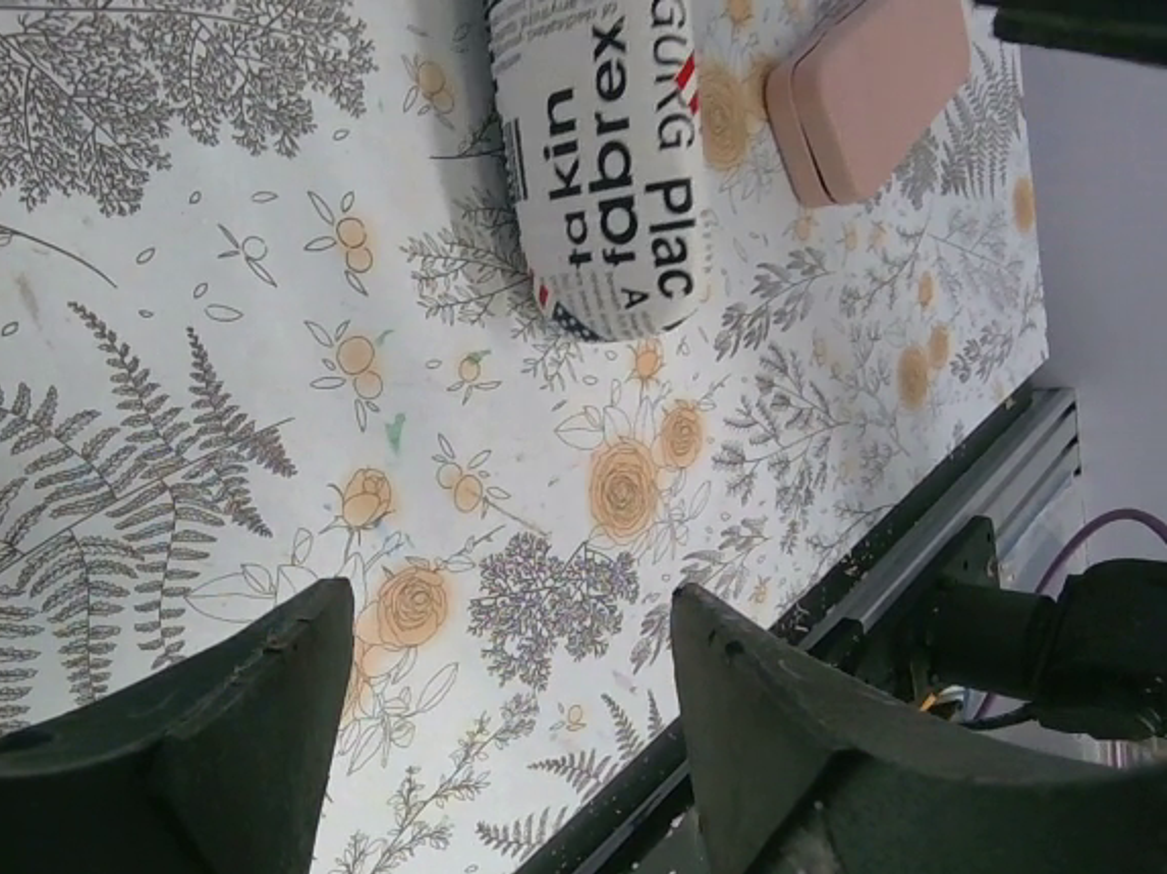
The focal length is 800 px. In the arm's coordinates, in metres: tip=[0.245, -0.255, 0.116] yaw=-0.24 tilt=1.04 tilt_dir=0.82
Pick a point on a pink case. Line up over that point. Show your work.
Pink case: at (870, 82)
Spot straight below the gripper: (277, 555)
Error right in the image ≈ 0.273 m
Error up in the image ≈ 0.213 m
Image right, in the arm's axes = (cos(yaw), sin(yaw)) = (cos(-0.24), sin(-0.24)) = (0.971, -0.238)
Image up, in the arm's axes = (-sin(yaw), cos(yaw)) = (0.238, 0.971)
Move = error right × image right + error up × image up = 0.273 × (0.971, -0.238) + 0.213 × (0.238, 0.971) = (0.316, 0.142) m
New position = tip + move = (0.245, -0.255) + (0.316, 0.142) = (0.561, -0.113) m
Distance to move = √(0.316² + 0.142²) = 0.346 m
Lined up before moving (within 0.02 m)? 0.346 ≥ 0.02, so no
